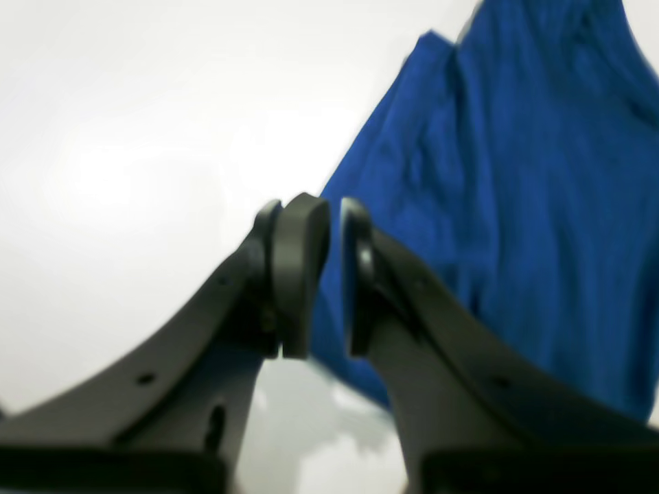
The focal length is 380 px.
Estimate how far from the lens pixel (344, 25) is. Measure in cm.
approx. 20 centimetres
From this vantage point, how far off is pixel (600, 256)? Measure in cm.
approx. 20 centimetres
is the camera less than 10 centimetres away from pixel (499, 136)
Return a boolean.
false
What depth would a depth sensor at the camera report for pixel (555, 98)? Measure in cm.
approx. 21 centimetres
Can you estimate how far pixel (344, 25) is from pixel (499, 136)? Measure in cm.
approx. 10 centimetres
What depth would a depth sensor at the camera report for pixel (349, 160)? Measure in cm.
approx. 20 centimetres
Give me the direct distance from pixel (347, 159) to pixel (657, 21). Measure in cm.
approx. 20 centimetres
